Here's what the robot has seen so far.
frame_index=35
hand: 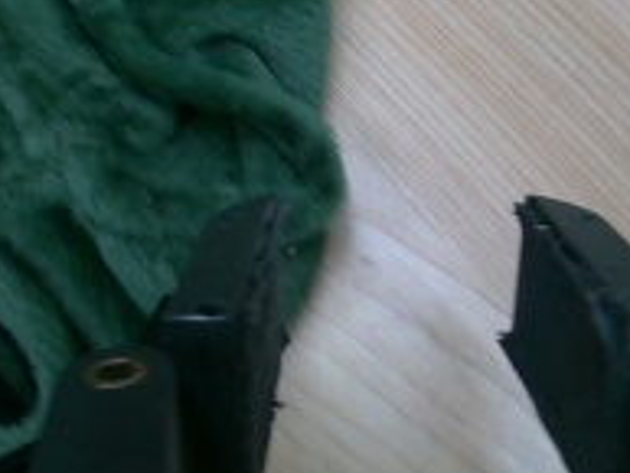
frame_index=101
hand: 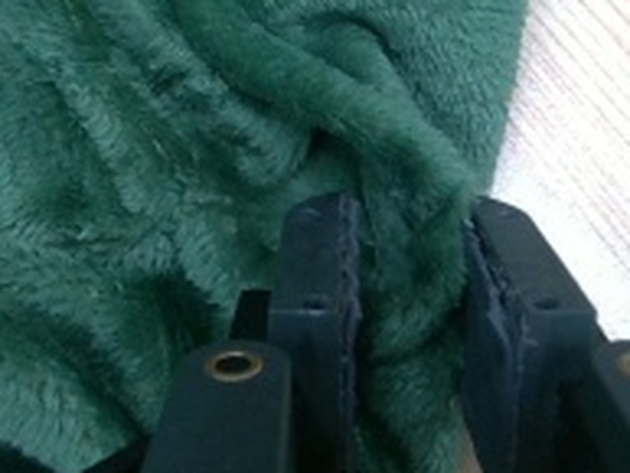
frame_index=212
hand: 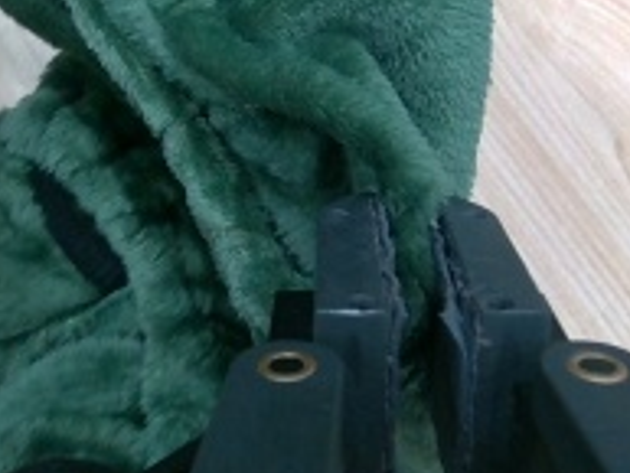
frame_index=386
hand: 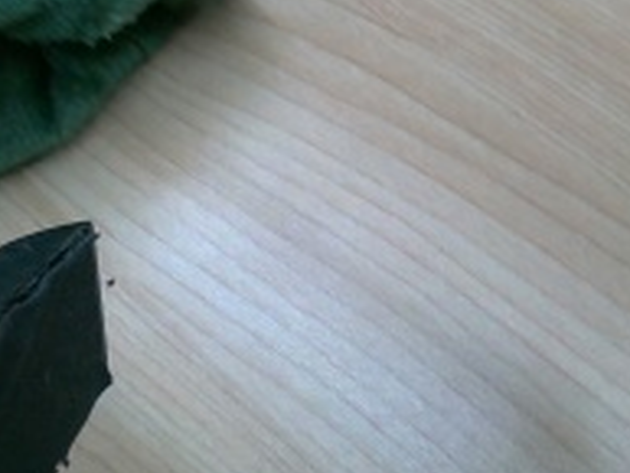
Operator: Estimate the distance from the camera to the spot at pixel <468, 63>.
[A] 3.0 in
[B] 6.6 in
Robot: B
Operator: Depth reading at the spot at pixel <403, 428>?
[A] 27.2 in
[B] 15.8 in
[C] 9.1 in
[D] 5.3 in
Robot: D
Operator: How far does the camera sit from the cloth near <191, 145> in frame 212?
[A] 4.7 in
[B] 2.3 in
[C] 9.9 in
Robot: A
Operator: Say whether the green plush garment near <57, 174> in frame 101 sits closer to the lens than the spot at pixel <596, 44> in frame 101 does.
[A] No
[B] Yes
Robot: B
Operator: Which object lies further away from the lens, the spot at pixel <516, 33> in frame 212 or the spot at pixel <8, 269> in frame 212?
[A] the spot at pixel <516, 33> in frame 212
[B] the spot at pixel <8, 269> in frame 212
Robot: A
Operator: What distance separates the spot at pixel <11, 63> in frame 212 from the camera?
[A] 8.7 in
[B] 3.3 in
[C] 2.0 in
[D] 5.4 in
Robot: A
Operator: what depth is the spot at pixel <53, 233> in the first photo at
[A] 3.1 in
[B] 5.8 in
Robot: B
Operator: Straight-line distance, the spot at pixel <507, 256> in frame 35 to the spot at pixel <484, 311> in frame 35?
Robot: 0.5 in
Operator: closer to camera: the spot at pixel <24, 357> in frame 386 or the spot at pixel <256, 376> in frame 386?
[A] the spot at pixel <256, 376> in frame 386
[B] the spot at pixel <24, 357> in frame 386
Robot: B
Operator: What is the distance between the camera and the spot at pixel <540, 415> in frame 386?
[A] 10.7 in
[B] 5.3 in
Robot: B
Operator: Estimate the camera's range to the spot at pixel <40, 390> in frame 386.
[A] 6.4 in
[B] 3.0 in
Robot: B
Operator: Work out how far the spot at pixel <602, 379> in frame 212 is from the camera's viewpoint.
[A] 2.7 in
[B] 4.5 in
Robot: A
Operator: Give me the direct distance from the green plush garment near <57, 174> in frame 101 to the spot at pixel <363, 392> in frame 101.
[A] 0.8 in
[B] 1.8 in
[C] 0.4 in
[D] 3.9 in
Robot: B
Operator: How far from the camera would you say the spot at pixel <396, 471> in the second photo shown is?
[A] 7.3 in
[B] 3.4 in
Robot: B
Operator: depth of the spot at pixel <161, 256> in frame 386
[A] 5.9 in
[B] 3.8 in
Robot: A
